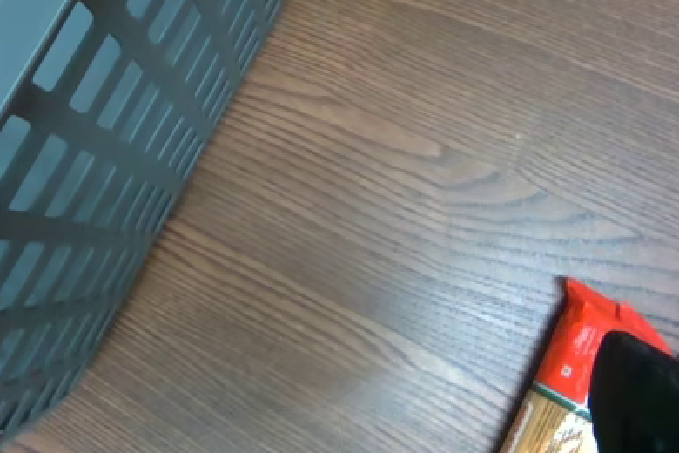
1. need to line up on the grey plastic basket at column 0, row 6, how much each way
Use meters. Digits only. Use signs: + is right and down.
[-0.065, -0.048]
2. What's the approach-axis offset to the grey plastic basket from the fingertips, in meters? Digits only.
0.062
